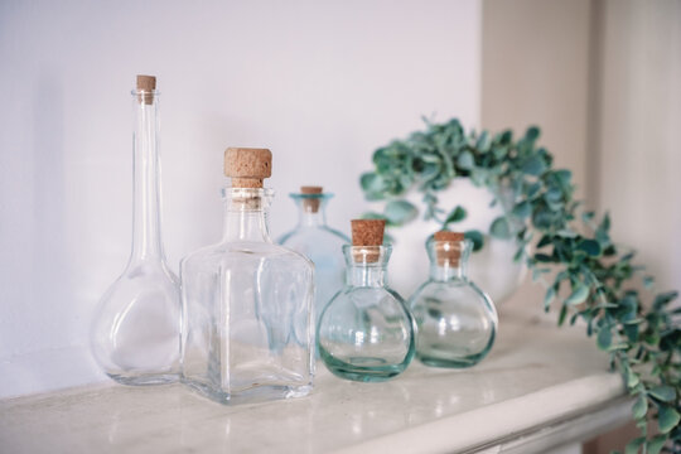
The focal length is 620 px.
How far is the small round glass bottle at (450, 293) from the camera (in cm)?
66.1
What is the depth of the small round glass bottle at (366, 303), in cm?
58.7
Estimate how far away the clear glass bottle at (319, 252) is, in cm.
70.7
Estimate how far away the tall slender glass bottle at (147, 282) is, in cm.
57.8
